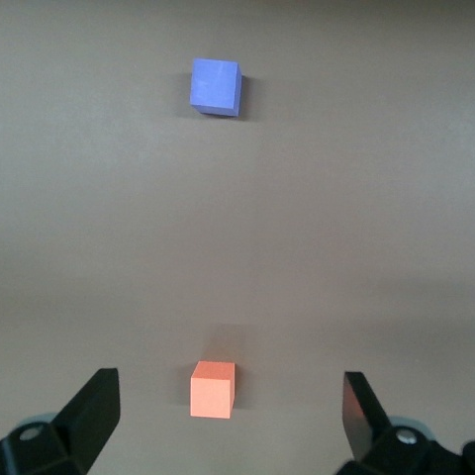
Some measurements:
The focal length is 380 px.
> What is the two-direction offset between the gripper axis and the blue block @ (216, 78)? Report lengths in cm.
4.4 cm left, 23.1 cm up
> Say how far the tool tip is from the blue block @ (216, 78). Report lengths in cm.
Roughly 44.1 cm
